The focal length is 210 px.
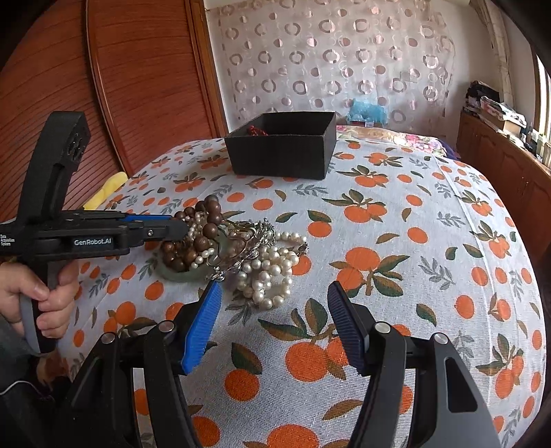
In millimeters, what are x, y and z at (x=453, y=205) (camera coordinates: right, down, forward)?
(212, -32, 183)

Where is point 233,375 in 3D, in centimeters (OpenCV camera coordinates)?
(-2.5, 8.7, 10.7)

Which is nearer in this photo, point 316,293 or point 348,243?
point 316,293

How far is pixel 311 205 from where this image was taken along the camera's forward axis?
8.45 inches

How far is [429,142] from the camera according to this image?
97.8 cm

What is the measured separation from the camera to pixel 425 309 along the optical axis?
0.376ft

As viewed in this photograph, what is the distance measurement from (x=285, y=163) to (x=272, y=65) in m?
2.06

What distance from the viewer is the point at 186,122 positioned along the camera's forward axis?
104.9 centimetres

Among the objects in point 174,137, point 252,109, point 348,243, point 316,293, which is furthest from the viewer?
point 252,109

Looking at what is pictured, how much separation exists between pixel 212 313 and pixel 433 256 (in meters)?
0.17

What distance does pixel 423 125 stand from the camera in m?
1.44

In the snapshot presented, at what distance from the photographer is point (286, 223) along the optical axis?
200 mm

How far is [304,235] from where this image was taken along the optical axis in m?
0.18

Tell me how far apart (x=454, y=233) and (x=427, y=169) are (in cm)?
13.8

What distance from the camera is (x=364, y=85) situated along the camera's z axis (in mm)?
1487

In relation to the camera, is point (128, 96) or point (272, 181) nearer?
point (272, 181)

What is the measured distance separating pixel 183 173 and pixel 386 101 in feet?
6.60

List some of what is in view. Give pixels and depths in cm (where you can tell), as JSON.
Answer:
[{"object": "pearl strand", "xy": [269, 272]}, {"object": "pale green dish", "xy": [179, 277], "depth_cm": 16.8}, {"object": "red cord", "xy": [257, 130]}, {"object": "patterned curtain", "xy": [344, 62], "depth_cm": 138.5}, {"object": "open black box", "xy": [282, 152], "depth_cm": 23.7}, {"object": "orange-print bedspread", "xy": [396, 241], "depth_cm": 16.3}]
